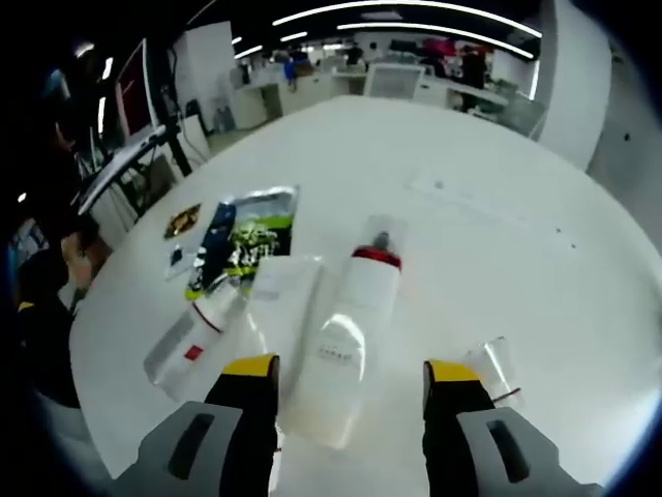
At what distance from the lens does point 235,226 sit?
231mm

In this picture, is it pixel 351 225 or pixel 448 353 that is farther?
pixel 351 225

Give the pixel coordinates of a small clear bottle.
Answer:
[492,362]

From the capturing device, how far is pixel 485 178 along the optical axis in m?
0.278

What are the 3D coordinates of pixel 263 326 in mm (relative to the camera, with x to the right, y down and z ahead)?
(-57, 48, 141)

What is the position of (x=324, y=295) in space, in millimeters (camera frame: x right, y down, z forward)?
(-16, 30, 175)

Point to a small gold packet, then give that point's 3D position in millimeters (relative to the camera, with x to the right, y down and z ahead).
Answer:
(183, 220), at (-241, -58, 260)

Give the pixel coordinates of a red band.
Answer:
(378,256)

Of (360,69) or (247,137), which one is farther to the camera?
(360,69)

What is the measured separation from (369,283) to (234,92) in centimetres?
377.5

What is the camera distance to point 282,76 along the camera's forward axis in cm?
195.0

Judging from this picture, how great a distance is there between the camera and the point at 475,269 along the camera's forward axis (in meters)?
0.179

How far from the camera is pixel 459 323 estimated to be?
15.0cm

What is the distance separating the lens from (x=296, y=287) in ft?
0.558

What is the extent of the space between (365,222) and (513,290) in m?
0.166

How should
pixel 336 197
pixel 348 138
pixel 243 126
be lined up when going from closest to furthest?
pixel 336 197, pixel 348 138, pixel 243 126

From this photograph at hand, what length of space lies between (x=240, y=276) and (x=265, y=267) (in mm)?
29

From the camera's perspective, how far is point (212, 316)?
0.143 meters

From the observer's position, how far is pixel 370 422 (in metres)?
0.112

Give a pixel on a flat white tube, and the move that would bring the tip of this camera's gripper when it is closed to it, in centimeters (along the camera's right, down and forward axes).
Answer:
[290, 300], offset (-5.2, -2.4, 3.1)
